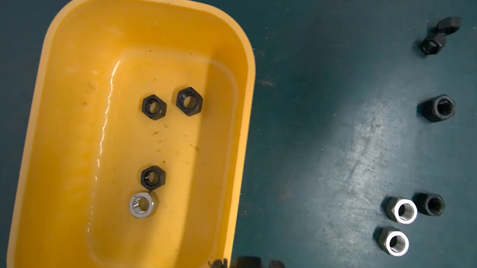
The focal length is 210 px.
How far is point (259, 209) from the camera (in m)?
0.224
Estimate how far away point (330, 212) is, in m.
0.225
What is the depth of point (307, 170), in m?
0.226
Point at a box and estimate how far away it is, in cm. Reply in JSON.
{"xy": [58, 135], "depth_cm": 17.8}
